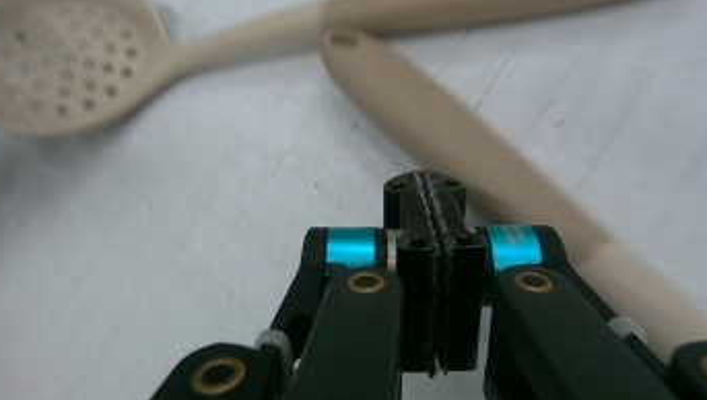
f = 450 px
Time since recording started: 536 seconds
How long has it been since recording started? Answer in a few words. 536 seconds
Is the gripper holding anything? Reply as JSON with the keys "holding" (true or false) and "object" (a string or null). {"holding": false, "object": null}
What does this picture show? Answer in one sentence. A black robot gripper with blue metallic parts is above a whitish surface where a beige slotted spoon and another beige utensil handle lie.
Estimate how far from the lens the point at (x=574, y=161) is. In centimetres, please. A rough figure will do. 11
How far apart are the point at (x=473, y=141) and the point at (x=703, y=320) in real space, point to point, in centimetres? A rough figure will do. 6
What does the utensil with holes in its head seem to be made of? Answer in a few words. Plastic or silicone
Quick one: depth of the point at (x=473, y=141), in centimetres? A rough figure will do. 10
